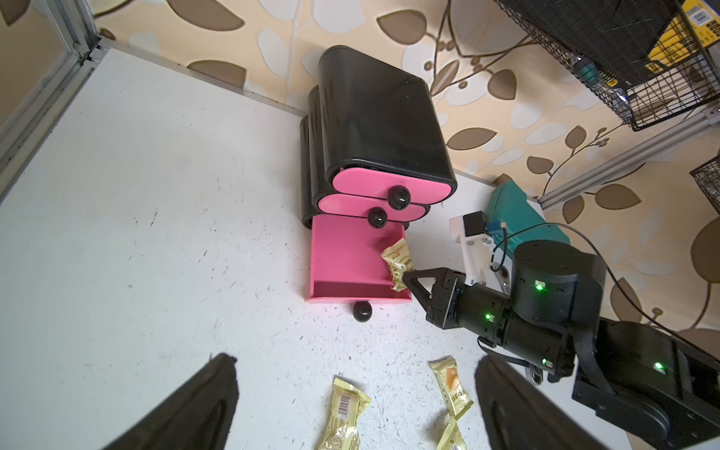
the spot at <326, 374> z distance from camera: 0.350 m
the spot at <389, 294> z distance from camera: 0.416 m
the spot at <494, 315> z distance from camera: 0.288 m
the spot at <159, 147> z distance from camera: 0.375 m
